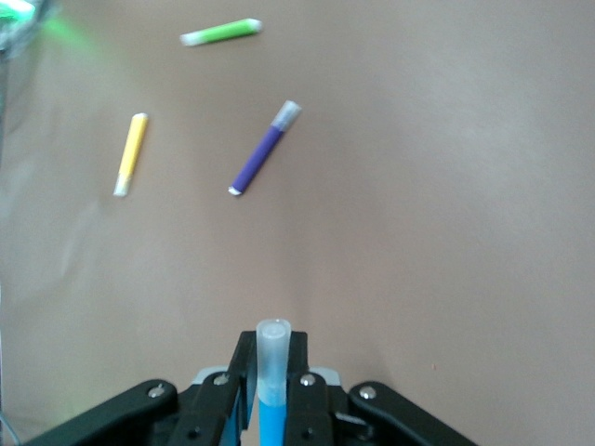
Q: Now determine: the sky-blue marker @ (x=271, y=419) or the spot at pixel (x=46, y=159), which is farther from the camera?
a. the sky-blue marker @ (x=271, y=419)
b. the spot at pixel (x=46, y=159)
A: b
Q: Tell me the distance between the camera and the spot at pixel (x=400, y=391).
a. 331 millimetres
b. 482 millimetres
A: a
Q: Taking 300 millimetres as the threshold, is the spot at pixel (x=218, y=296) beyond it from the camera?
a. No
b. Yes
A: b
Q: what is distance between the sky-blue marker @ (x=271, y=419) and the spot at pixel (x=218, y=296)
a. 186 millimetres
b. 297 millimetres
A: b
